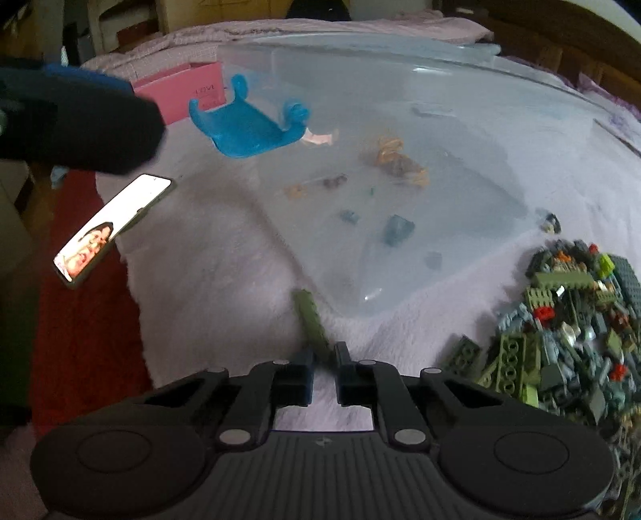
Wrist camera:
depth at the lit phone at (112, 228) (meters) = 0.259
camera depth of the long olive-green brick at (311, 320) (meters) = 0.182
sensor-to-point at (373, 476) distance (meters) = 0.045
